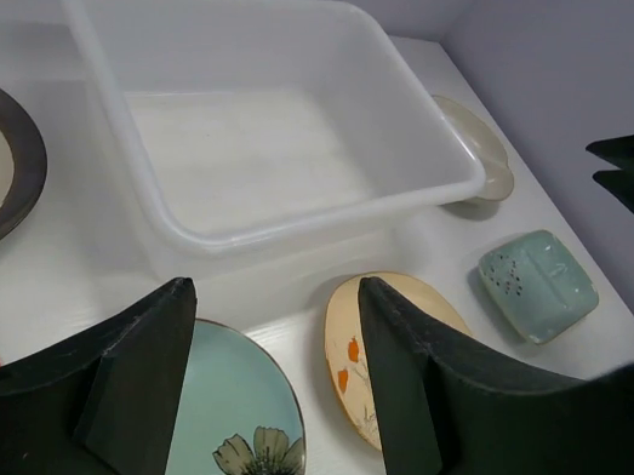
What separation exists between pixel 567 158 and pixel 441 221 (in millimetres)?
336

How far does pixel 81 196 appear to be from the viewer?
43.5 cm

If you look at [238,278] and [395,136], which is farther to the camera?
[395,136]

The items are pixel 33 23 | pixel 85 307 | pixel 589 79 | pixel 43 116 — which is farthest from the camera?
pixel 589 79

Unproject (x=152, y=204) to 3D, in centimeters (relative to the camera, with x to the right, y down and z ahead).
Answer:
(-11.5, -2.3, 32.6)

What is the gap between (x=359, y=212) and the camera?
0.426 metres

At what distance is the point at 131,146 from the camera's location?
342mm

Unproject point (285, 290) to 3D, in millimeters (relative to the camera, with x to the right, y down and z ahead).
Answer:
(-33, 54, 488)

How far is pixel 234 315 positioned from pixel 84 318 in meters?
0.131

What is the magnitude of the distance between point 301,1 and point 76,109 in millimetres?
294

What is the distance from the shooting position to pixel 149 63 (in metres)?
0.516

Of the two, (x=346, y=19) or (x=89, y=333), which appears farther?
(x=346, y=19)

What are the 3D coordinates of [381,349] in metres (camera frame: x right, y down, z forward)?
(0.015, 0.027, 0.116)

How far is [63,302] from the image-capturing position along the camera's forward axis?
1.240ft

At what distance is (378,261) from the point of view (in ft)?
1.883

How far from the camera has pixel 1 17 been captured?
50.5cm

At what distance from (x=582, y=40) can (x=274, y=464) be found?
2.660 feet

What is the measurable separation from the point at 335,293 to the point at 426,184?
0.192m

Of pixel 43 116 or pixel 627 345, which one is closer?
pixel 43 116

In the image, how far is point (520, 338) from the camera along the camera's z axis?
0.619 metres

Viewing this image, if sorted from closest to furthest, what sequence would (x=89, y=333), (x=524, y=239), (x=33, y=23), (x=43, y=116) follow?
(x=89, y=333) → (x=43, y=116) → (x=33, y=23) → (x=524, y=239)

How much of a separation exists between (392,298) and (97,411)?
7.2 cm

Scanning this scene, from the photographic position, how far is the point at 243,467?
1.225 feet
